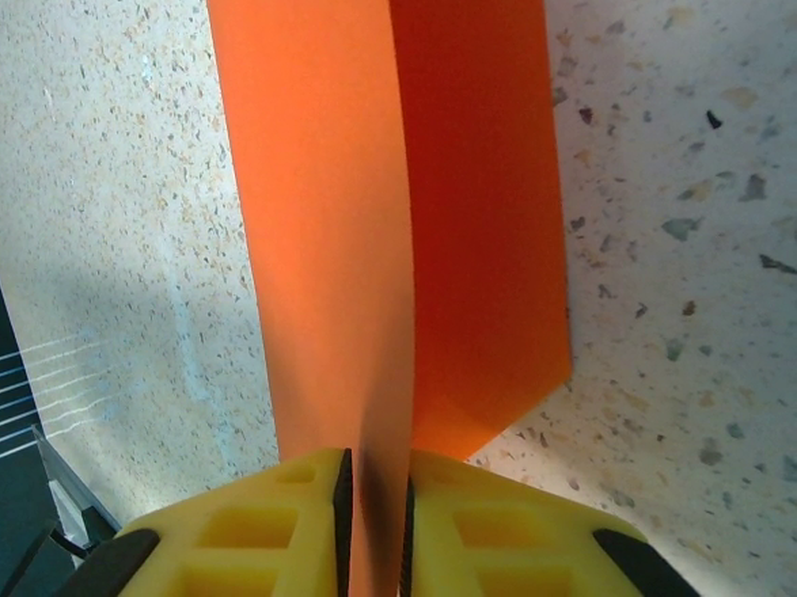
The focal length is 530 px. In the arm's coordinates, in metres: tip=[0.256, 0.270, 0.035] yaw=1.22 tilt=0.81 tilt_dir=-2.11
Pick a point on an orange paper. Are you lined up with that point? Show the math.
Orange paper: at (427, 175)
Going straight down, the gripper lands at: (372, 474)
Gap right in the picture ~ 0.009 m
Gap up in the picture ~ 0.052 m
Picture right, in the arm's axes = (cos(yaw), sin(yaw)) = (cos(1.22), sin(1.22)) = (0.344, 0.939)
Picture up, in the arm's axes = (-sin(yaw), cos(yaw)) = (-0.939, 0.344)
Move = gap right * picture right + gap up * picture up = 0.009 * (0.344, 0.939) + 0.052 * (-0.939, 0.344) = (-0.046, 0.026) m
New position = tip + move = (0.256, 0.270) + (-0.046, 0.026) = (0.210, 0.296) m
Distance to move = sqrt((-0.046)**2 + 0.026**2) = 0.053 m
Lined up (within 0.02 m)? 0.053 >= 0.02, so no
